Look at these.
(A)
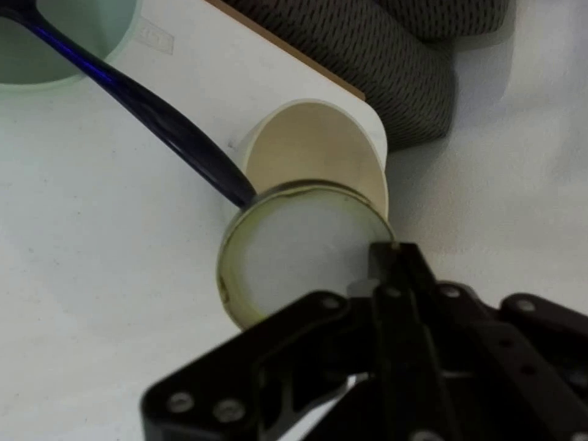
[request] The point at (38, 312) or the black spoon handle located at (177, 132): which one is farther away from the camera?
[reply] the point at (38, 312)
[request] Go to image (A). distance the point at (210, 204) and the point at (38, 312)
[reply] approx. 13.7 centimetres
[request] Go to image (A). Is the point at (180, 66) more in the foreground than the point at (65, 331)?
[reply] no
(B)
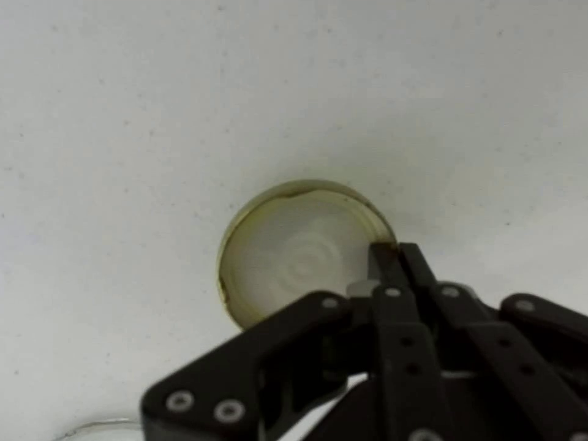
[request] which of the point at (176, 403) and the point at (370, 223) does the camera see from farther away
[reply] the point at (370, 223)
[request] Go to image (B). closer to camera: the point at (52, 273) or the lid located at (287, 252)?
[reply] the lid located at (287, 252)
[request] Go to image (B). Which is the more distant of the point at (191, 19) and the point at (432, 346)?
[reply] the point at (191, 19)
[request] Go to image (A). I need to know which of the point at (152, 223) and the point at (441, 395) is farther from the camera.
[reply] the point at (152, 223)
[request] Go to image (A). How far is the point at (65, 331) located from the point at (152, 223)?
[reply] approx. 8.9 centimetres
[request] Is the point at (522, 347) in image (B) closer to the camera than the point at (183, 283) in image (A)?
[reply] yes
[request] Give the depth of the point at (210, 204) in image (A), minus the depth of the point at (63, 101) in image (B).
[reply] 20.7 centimetres
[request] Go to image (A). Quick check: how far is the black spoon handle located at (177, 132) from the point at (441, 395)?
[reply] approx. 16.5 centimetres
